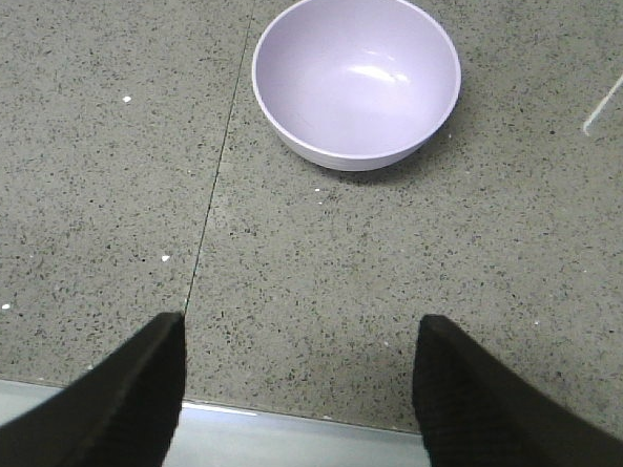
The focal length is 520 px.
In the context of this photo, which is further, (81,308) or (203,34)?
(203,34)

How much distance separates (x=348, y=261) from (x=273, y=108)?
0.112 meters

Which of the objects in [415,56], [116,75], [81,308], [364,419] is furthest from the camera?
[116,75]

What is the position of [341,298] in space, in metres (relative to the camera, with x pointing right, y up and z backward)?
(0.019, -0.042, -0.334)

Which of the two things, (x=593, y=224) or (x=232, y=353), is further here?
(x=593, y=224)

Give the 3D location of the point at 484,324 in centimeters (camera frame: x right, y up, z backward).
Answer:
(10.7, -5.7, -32.8)

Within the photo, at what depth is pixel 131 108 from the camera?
38.7cm

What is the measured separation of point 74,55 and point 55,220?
142 millimetres

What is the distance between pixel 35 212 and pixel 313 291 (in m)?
0.197

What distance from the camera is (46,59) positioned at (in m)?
0.404

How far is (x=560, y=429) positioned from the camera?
0.247ft

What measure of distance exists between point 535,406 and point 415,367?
1.62 inches

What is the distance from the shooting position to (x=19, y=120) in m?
0.383

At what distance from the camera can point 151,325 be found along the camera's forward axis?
0.108 m

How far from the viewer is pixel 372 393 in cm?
31.3

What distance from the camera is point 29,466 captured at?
6.2cm

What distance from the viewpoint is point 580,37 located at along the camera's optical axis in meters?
0.415

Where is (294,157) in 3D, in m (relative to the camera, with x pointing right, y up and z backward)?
(-0.012, 0.054, -0.369)

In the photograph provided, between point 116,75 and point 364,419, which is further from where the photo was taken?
point 116,75

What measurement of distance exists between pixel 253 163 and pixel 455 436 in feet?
0.963

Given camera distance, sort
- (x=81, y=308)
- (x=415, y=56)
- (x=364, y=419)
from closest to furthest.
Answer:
(x=364, y=419) → (x=81, y=308) → (x=415, y=56)

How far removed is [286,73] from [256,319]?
17.0cm

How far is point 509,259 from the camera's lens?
0.344 meters
